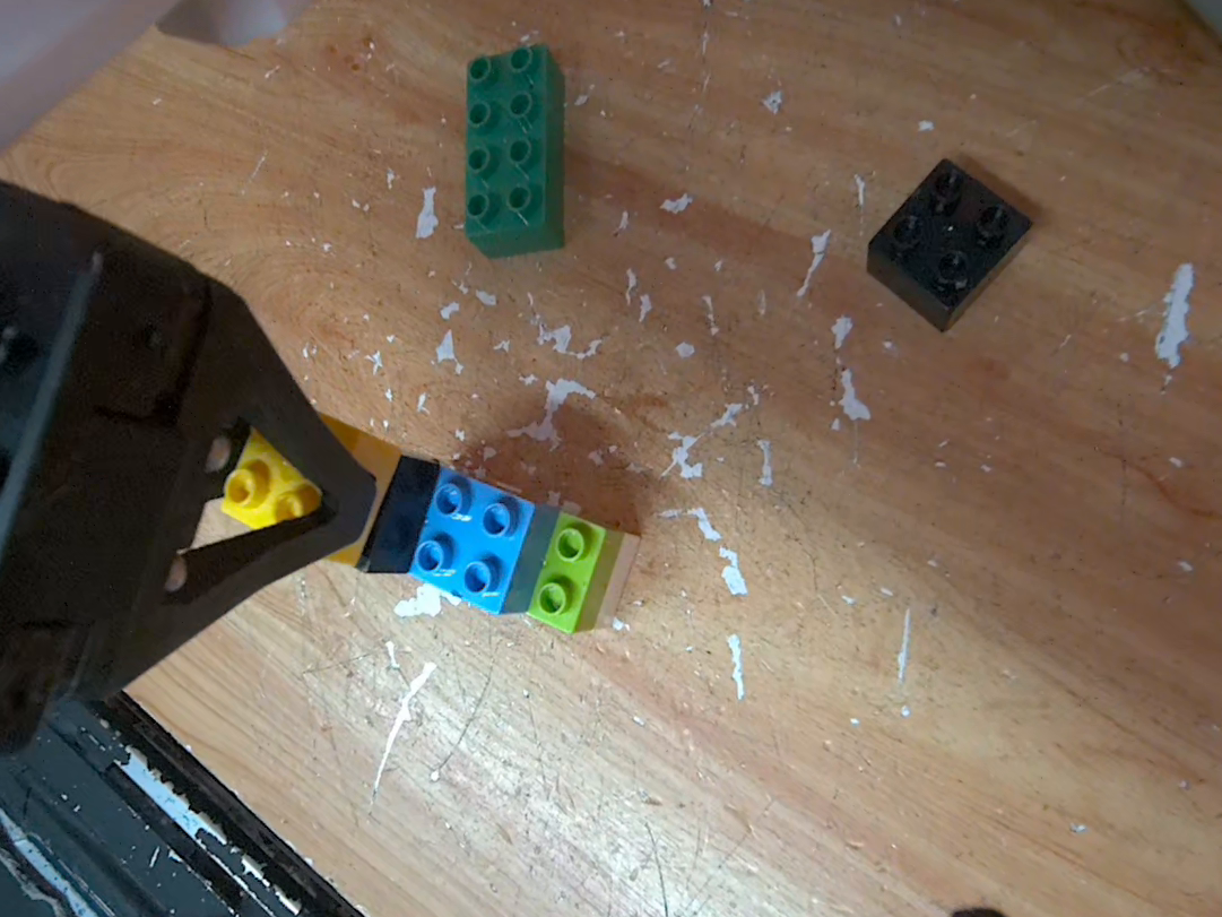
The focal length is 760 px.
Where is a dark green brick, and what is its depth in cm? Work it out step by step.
Pixel: (513, 83)
Endpoints: (466, 150), (562, 150)
Apparent size = 562 - 466 = 96 px
True size ≈ 3.5 cm
Distance = focal length * true size / apparent size = 760 * 3.5 / 96 = 27.7 cm
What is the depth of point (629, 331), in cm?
27.2
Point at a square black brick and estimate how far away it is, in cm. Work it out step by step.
Pixel: (958, 230)
Endpoints: (902, 206), (988, 278)
Apparent size = sqrt((988 - 902)^2 + (278 - 206)^2) = 112 px
True size ≈ 3.2 cm
Distance = focal length * true size / apparent size = 760 * 3.2 / 112 = 21.7 cm
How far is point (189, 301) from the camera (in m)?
0.120
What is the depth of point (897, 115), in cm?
24.9
